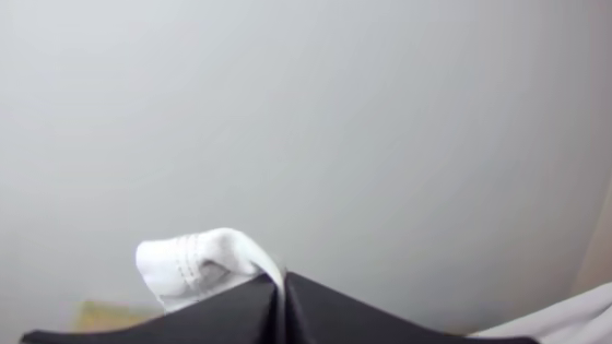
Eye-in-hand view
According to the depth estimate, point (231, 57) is 0.636 metres from the camera.
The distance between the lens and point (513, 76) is 0.747 metres.
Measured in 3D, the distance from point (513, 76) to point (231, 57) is 0.612 metres.
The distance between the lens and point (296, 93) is 0.675 metres.
